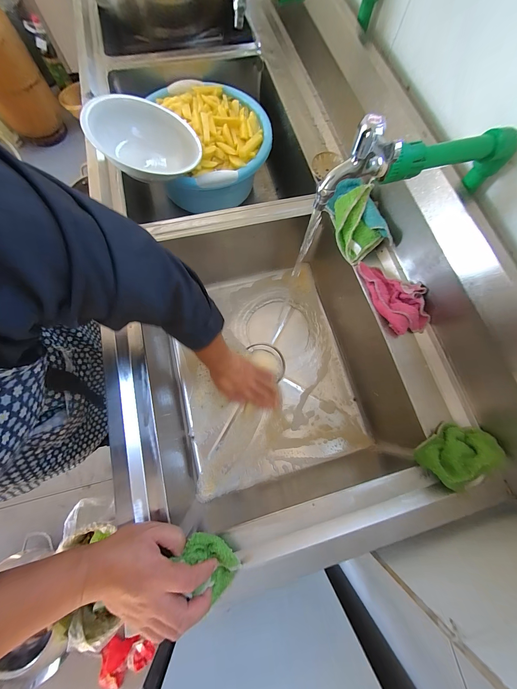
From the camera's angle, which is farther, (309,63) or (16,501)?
(16,501)

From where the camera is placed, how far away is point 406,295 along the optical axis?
42.4 cm

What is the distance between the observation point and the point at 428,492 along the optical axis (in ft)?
1.17

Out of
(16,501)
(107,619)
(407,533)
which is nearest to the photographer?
(407,533)

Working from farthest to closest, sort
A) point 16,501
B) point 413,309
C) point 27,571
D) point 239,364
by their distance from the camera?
1. point 16,501
2. point 239,364
3. point 413,309
4. point 27,571

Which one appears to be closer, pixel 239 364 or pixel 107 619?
pixel 239 364

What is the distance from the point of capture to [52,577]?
0.26 m

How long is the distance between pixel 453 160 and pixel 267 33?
0.74 m

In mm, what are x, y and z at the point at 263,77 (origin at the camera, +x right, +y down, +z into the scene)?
(14, -741, 679)

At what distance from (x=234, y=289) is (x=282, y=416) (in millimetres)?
344

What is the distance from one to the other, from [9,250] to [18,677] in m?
1.30

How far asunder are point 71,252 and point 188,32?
37.83 inches

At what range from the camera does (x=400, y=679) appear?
0.32 meters

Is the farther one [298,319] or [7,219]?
[298,319]

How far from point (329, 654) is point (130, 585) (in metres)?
0.34

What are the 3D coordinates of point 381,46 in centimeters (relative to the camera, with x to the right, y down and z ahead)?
(22.5, -54.4, 44.6)

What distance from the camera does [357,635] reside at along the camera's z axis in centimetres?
38.1

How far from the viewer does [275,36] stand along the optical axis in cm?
64.7

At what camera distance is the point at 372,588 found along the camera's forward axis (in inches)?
15.63

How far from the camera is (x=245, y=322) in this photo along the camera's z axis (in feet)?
2.04

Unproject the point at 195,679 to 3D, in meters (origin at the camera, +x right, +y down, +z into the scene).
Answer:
(-0.098, 0.524, 0.382)

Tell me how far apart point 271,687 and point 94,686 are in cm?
98.9

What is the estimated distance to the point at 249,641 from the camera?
1.369 ft
